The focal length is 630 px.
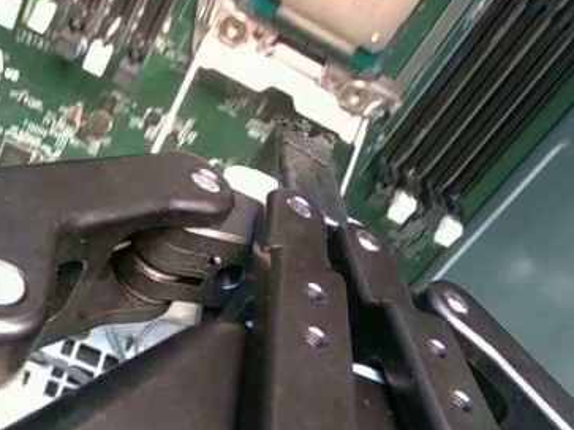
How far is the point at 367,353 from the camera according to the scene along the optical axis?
103mm

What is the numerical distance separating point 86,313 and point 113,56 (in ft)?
0.385

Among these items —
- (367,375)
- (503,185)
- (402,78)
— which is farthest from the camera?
(503,185)

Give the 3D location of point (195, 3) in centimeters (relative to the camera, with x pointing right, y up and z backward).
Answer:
(-3.0, 6.8, -20.0)

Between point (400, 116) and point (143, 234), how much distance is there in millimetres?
139

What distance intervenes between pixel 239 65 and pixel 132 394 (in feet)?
0.488

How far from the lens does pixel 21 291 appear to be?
68mm

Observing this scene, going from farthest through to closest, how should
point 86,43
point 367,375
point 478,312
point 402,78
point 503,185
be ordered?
point 503,185 → point 402,78 → point 86,43 → point 478,312 → point 367,375

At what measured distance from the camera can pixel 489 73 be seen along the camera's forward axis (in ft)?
0.692

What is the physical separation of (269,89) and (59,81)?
2.91 inches

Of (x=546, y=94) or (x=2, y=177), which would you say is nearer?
(x=2, y=177)

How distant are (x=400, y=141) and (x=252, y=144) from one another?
5.3 cm

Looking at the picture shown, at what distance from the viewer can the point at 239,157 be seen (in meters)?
0.231

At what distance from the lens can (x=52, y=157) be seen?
0.230 metres

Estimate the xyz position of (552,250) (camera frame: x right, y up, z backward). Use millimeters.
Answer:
(83, -11, -202)

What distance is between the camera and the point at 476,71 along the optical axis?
211mm

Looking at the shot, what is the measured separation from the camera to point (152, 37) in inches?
7.91

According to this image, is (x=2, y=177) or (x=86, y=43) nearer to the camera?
(x=2, y=177)

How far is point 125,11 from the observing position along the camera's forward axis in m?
0.196

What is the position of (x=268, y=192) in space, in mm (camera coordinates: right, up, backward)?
(-4, 5, -125)

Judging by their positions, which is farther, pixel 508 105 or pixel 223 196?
pixel 508 105

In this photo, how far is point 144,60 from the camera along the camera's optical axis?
0.197 metres

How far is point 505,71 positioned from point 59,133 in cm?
15.8
